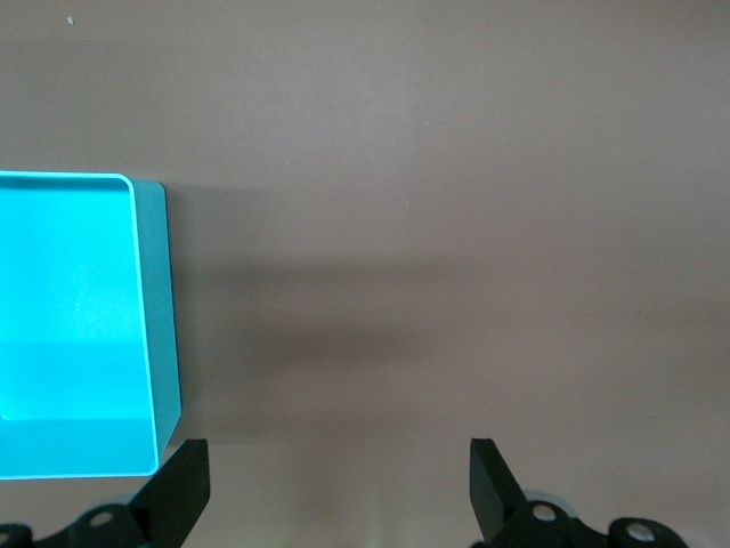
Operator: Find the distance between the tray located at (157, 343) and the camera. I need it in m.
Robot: around 0.479 meters
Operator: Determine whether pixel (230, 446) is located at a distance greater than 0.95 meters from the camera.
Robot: no
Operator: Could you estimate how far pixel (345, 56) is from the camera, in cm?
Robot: around 48.8 centimeters
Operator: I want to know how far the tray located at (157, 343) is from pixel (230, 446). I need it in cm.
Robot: around 20.0 centimeters
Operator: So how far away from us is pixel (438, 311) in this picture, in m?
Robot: around 0.566 meters
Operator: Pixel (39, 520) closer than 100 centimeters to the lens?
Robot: yes
